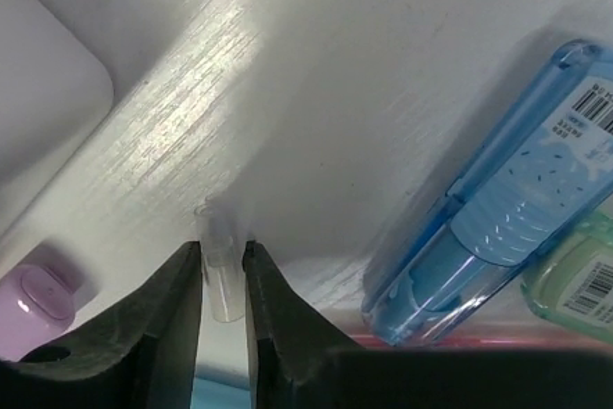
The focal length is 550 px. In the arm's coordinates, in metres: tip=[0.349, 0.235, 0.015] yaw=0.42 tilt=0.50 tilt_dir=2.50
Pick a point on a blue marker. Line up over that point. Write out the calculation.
Blue marker: pixel (594, 115)
Going straight down, the gripper lands at: (222, 257)
Offset right in the image ≈ 0.077 m
Offset up in the image ≈ 0.050 m
Image right, in the arm's axes = (cos(yaw), sin(yaw)) = (cos(0.42), sin(0.42)) = (0.913, 0.408)
Image up, in the arm's axes = (-sin(yaw), cos(yaw)) = (-0.408, 0.913)
Move = offset right × image right + offset up × image up = 0.077 × (0.913, 0.408) + 0.050 × (-0.408, 0.913) = (0.050, 0.077) m
New position = tip + move = (0.349, 0.235) + (0.050, 0.077) = (0.399, 0.312) m
Length of the move = √(0.050² + 0.077²) = 0.092 m
Already lined up (within 0.02 m)? 0.092 ≥ 0.02, so no
